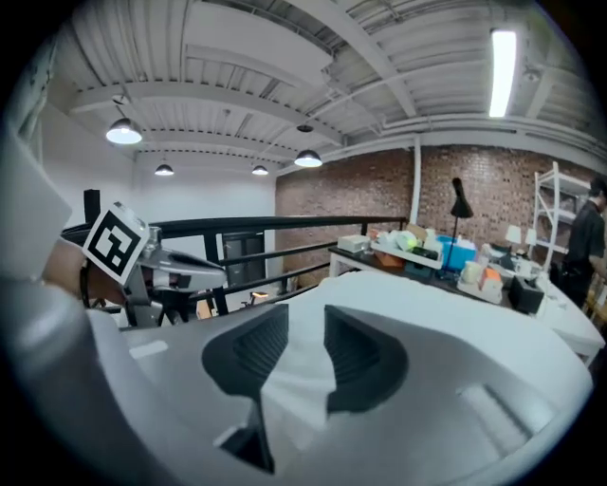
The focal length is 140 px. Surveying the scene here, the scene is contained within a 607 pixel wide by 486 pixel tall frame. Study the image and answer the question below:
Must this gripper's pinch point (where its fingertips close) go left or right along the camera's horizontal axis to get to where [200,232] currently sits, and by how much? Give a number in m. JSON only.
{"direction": "left", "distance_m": 0.485}

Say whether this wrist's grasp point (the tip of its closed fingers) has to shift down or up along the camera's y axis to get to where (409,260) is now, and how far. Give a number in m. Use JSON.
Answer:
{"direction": "down", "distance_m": 0.072}

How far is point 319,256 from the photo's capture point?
4.332 m

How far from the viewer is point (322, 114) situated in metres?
2.382

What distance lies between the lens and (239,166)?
505.0cm

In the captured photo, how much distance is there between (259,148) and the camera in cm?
378.2

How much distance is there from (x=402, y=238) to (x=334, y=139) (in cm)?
332.2

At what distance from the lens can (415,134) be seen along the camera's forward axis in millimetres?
1843

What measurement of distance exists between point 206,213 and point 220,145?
2598mm

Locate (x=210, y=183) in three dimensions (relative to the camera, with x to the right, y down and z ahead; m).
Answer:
(-3.508, -1.944, 4.535)

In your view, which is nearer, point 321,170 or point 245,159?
point 321,170

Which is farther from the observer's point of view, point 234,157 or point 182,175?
point 234,157

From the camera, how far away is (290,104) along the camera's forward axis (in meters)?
2.092

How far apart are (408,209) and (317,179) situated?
9.026 feet

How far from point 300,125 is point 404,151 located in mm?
2041

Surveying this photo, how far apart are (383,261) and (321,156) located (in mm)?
3861

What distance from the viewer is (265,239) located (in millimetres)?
6671

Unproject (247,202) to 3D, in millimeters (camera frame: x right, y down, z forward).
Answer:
(-2419, -1404, 5633)

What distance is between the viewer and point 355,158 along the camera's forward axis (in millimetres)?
3112

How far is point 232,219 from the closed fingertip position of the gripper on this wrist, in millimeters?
672

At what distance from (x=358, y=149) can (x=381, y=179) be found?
98.3cm

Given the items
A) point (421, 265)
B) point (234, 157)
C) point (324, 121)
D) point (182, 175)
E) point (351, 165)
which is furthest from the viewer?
point (234, 157)

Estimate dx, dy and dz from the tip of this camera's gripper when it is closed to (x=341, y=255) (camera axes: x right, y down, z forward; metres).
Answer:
(0.260, 0.081, 0.851)

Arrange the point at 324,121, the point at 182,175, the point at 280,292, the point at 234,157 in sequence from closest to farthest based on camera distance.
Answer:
the point at 324,121, the point at 182,175, the point at 234,157, the point at 280,292

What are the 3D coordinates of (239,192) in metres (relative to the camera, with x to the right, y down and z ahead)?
(-2.642, -1.776, 5.326)

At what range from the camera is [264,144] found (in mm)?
3838
